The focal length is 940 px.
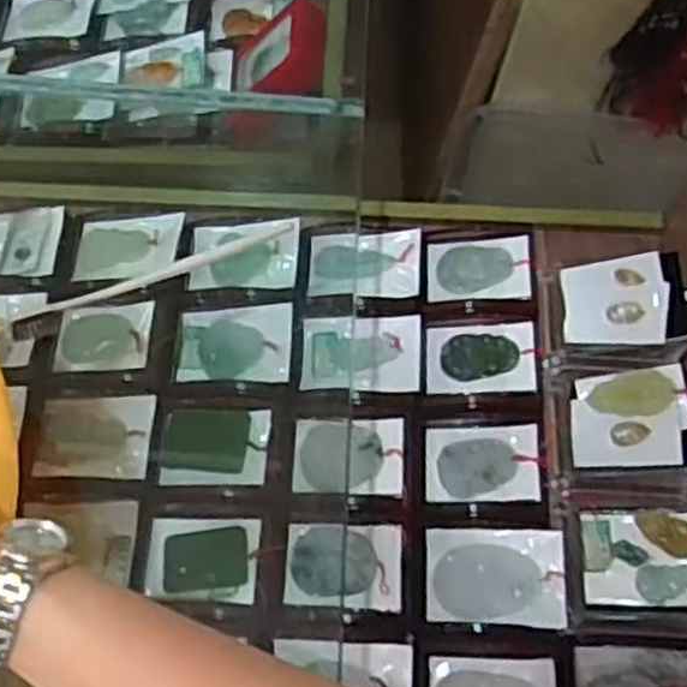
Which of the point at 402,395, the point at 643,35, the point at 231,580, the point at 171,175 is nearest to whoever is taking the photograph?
the point at 231,580

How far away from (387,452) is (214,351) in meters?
0.131

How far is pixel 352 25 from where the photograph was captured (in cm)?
61.5

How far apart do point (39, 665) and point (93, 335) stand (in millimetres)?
324

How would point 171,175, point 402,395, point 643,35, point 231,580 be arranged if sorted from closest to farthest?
point 231,580
point 402,395
point 171,175
point 643,35

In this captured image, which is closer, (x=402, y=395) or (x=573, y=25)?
(x=402, y=395)

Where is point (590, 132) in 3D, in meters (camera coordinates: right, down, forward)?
(0.307, -0.264, 1.169)

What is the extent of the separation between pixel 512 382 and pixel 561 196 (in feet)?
2.052

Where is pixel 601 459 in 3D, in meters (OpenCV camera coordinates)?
(0.159, 0.071, 0.596)

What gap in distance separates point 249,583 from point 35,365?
19.7cm

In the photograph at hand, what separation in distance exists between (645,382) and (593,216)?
0.156m

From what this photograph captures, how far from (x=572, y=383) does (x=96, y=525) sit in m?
0.309

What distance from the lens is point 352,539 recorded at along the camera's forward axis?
22.40 inches

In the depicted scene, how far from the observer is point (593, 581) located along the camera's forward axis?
1.884ft

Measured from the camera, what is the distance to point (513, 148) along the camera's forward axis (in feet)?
3.817

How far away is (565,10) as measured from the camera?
0.997 meters

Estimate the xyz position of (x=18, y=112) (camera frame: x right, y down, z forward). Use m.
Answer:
(-0.246, -0.175, 0.686)

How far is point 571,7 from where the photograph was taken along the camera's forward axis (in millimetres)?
991

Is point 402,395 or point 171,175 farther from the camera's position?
point 171,175

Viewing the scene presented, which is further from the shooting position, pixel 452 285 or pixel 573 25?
pixel 573 25

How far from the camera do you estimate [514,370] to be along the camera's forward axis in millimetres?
618

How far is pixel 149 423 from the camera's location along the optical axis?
587 millimetres

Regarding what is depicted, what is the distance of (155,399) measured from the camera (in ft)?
1.947
